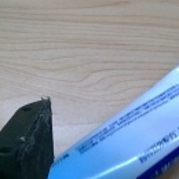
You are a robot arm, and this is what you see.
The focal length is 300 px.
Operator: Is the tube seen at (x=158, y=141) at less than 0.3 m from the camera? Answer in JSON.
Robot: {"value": true}
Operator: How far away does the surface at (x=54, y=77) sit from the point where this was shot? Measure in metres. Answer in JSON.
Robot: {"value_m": 0.205}
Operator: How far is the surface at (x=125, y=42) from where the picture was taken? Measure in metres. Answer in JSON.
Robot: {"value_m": 0.218}
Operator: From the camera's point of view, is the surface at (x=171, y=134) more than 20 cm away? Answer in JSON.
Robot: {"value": false}
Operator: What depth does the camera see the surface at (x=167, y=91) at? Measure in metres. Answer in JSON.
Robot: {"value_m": 0.164}
